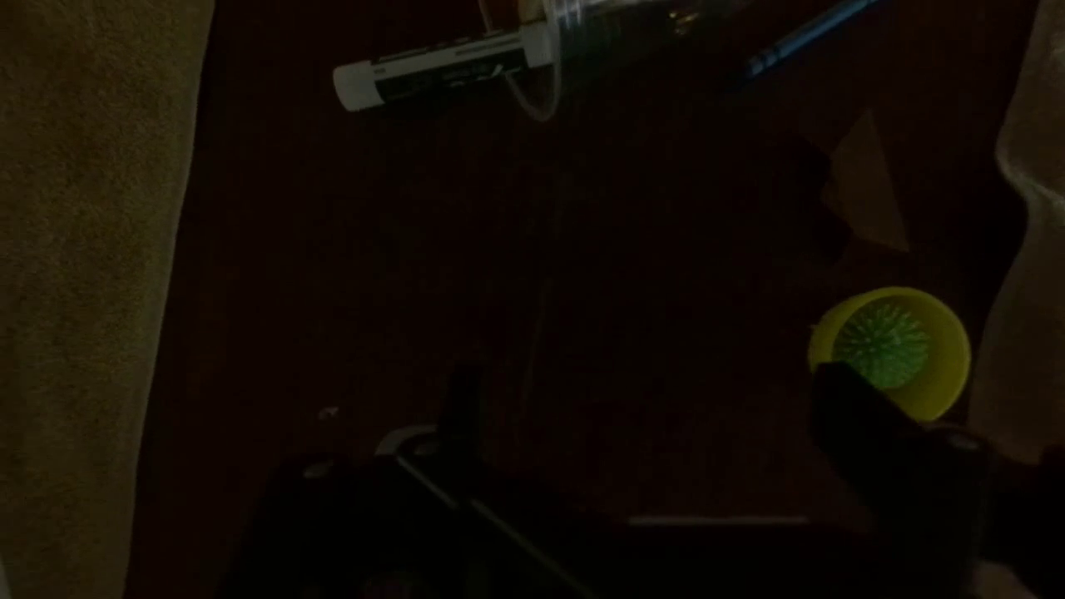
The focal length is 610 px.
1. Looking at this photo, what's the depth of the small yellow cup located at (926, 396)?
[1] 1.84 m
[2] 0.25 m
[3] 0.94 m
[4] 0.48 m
2
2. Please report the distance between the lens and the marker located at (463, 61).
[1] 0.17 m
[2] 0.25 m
2
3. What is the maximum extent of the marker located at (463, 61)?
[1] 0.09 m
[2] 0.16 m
1
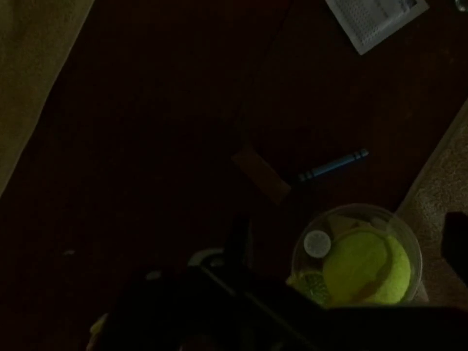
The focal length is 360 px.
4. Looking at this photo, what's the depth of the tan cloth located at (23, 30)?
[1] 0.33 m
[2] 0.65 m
1
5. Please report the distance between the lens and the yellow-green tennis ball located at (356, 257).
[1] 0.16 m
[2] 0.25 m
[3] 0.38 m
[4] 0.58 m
2
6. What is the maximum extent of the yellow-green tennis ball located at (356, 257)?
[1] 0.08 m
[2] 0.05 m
2
